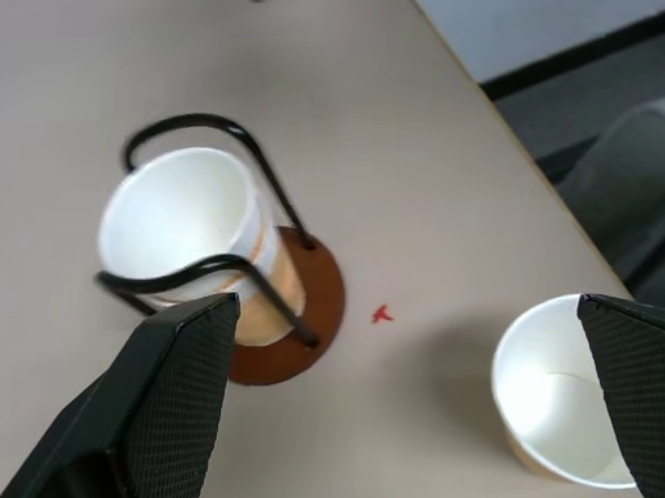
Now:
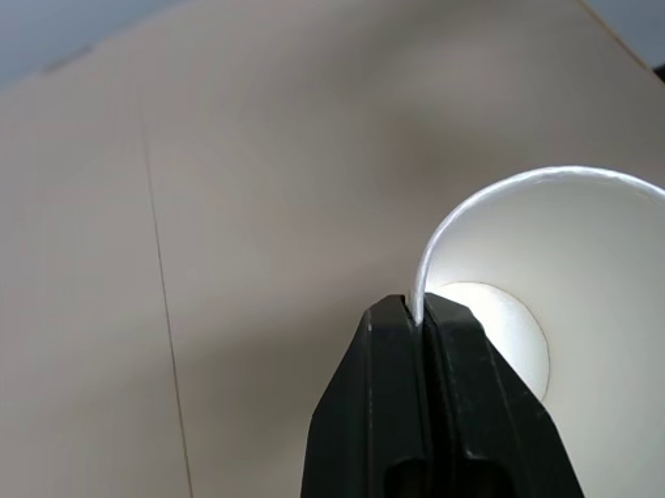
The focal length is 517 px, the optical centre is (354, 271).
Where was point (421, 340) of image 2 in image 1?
on the gripper
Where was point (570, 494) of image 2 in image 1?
on the gripper
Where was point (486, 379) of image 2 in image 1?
on the gripper
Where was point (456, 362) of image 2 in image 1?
on the gripper
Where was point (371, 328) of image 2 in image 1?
on the gripper
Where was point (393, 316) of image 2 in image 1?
on the gripper
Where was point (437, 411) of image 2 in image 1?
on the gripper
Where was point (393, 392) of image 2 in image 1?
on the gripper
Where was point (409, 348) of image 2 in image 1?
on the gripper
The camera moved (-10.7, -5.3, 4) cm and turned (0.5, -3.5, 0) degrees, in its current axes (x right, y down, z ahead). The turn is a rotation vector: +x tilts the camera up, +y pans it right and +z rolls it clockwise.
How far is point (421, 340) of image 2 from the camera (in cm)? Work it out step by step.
In image 1: it moves with the camera, so can't triangulate
Depth ≈ 7.7 cm
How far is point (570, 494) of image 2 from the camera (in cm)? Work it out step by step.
In image 1: it moves with the camera, so can't triangulate
Depth ≈ 5.7 cm
